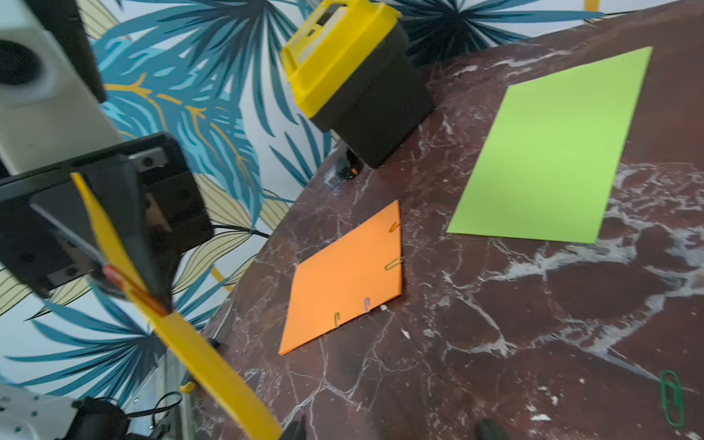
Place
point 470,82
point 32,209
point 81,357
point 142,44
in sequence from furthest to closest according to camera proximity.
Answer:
point 81,357
point 142,44
point 470,82
point 32,209

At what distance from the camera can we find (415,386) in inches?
11.40

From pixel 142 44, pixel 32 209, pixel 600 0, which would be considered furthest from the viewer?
pixel 142 44

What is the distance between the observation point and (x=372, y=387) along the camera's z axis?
1.060 ft

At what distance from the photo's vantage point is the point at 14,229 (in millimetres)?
185

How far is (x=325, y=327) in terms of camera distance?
0.425 meters

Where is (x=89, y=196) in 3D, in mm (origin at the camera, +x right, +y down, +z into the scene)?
(-125, -10, 178)

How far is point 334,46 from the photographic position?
18.47 inches

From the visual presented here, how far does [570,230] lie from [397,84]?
1.065ft

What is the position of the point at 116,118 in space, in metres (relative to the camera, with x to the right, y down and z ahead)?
(-0.419, -0.167, 0.671)

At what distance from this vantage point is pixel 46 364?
0.694 meters

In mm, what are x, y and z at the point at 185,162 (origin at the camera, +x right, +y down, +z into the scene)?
(-106, -34, 234)

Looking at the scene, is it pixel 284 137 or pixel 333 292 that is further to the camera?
pixel 284 137

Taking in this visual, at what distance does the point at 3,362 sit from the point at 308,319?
2.010ft

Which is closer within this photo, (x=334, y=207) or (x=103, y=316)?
(x=334, y=207)

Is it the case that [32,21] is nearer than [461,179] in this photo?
Yes

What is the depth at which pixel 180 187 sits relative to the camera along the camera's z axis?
235 mm

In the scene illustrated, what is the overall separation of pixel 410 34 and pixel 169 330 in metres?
0.666

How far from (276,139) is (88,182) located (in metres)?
0.636

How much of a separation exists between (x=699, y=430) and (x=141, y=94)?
835mm

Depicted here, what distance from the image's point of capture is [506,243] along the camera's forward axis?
0.998 feet

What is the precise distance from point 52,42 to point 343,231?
39.5cm

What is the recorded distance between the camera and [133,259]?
169mm
